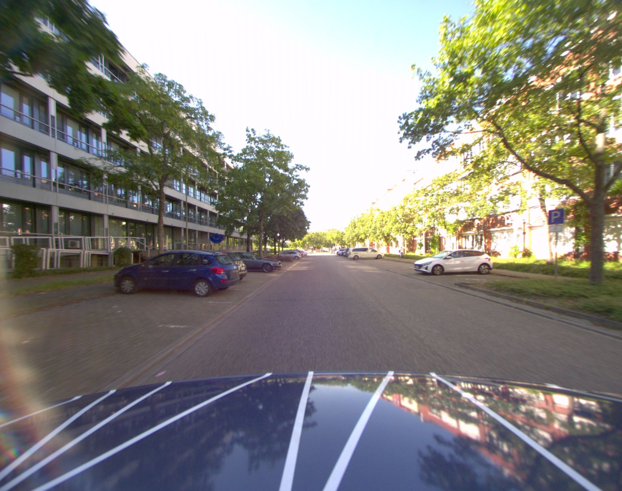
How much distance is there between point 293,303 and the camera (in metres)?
7.33

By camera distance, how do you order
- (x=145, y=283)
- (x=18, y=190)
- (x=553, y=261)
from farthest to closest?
1. (x=553, y=261)
2. (x=18, y=190)
3. (x=145, y=283)

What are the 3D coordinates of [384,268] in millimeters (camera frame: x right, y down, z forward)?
(5940, 1902, 19050)

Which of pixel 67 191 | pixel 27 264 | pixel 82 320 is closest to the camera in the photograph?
pixel 82 320

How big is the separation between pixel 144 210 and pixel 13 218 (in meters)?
11.3

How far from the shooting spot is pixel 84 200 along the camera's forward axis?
17753 millimetres

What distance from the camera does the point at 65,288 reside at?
8437 mm

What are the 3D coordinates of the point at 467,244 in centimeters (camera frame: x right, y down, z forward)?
(1877, -3, 2830)

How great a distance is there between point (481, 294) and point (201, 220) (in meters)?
36.0

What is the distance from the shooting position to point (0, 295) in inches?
299

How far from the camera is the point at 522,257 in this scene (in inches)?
757

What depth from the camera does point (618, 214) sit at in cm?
1379

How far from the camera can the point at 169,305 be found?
23.3 feet

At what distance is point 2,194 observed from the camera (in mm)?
13158

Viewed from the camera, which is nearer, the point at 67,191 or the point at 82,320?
the point at 82,320

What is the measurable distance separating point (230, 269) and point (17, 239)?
507 inches

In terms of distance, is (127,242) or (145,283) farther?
(127,242)

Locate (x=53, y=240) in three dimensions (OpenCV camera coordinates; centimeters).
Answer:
(-1499, -25, 1382)

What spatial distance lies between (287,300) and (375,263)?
20099 millimetres

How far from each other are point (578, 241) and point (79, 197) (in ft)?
117

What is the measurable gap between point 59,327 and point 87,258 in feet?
46.9

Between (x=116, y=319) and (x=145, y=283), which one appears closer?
(x=116, y=319)

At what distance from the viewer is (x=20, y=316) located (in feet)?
17.8
